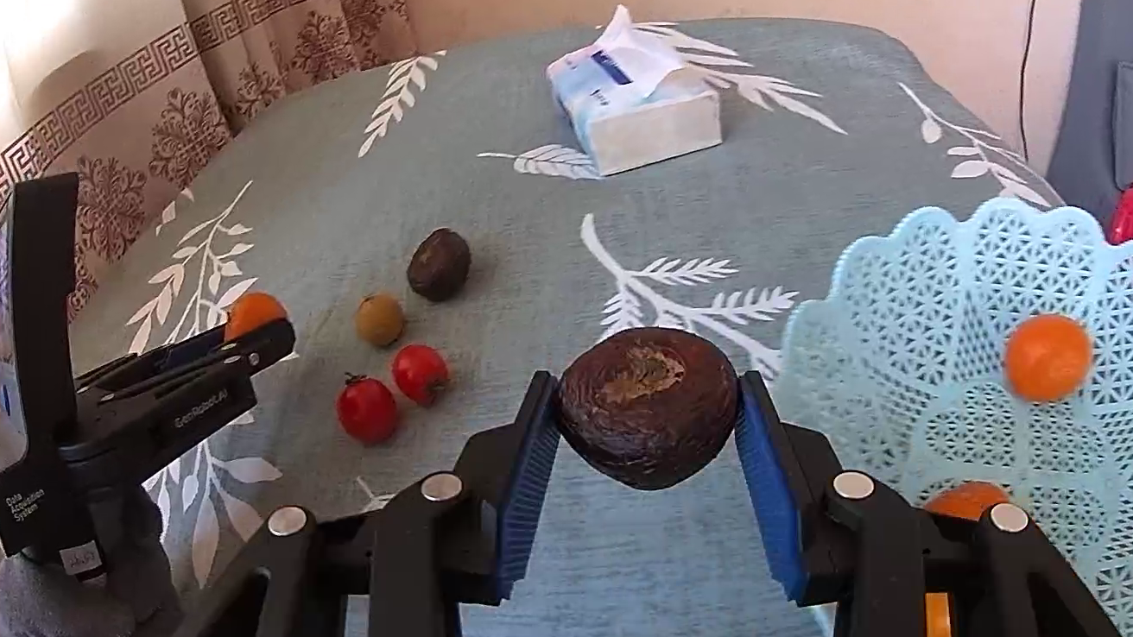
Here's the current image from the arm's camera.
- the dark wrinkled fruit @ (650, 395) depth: 106 mm
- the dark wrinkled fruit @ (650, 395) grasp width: 37 mm
